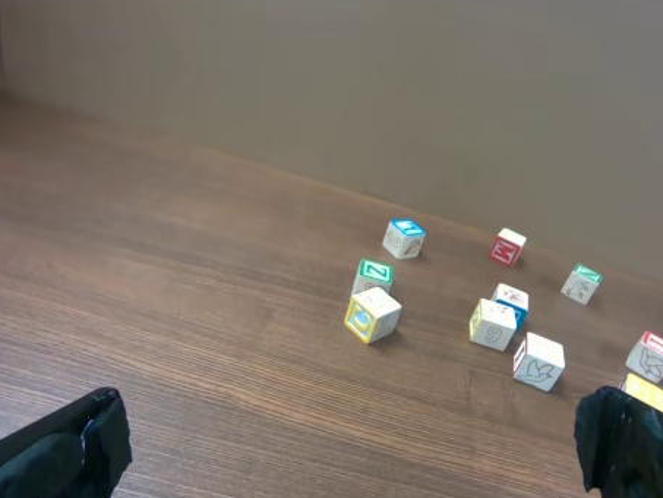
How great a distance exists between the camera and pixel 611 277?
1.915 ft

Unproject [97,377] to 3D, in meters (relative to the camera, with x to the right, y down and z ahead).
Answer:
(-0.142, 0.078, 0.297)

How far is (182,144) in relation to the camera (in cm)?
63.2

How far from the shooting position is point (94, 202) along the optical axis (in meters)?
0.463

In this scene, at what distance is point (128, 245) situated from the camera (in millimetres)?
418

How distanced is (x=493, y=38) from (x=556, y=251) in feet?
0.931

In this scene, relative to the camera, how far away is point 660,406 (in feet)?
1.164

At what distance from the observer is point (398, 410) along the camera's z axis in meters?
0.324

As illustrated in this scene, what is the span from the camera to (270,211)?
52.9cm

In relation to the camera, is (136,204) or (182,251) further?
(136,204)

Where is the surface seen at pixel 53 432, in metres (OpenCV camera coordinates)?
(-0.044, 0.029, 0.077)

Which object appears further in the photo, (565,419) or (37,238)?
(37,238)

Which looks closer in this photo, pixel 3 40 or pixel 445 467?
pixel 445 467

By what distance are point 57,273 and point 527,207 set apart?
517mm

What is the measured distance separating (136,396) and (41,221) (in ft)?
0.704

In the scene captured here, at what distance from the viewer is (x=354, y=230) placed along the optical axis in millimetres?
537

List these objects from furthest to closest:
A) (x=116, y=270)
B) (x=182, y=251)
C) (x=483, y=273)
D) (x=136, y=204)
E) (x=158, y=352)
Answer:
(x=483, y=273) > (x=136, y=204) > (x=182, y=251) > (x=116, y=270) > (x=158, y=352)

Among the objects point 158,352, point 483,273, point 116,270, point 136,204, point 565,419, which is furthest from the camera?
point 483,273

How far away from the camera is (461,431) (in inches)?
12.62

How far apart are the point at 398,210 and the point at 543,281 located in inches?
7.75

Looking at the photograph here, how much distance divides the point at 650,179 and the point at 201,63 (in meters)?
0.568

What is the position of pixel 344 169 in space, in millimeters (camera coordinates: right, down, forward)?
(18, -104, 621)

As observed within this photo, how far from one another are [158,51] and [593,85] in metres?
0.519
